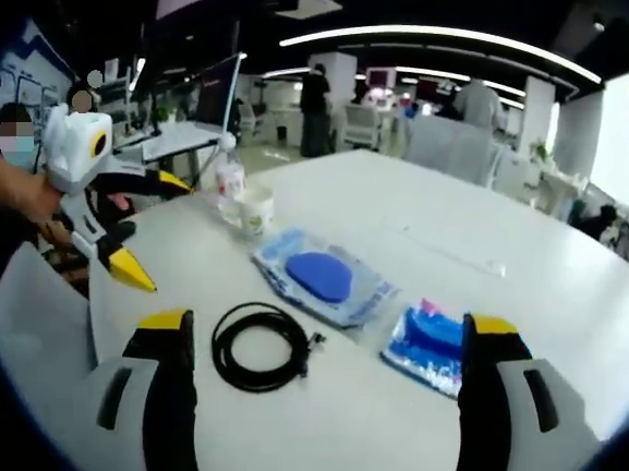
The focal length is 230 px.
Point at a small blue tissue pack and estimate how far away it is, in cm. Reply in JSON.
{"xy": [424, 348], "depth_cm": 21.8}
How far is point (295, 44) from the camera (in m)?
4.544
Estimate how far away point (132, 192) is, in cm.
21.2
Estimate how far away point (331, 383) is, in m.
0.195
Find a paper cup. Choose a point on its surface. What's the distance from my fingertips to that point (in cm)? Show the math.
Where the fingertips would meet: pixel (343, 307), depth ~ 12.8 cm
Paper cup: pixel (254, 203), depth ~ 37.1 cm
Ahead = object depth - fingertip depth = 37.1 - 12.8 = 24.3 cm
Right of the fingertips ~ -12.7 cm
Down from the fingertips ~ -7.1 cm
Straight-line distance = sqrt(ahead**2 + right**2 + down**2) = sqrt(24.3**2 + (-12.7)**2 + (-7.1)**2) = 28.3 cm
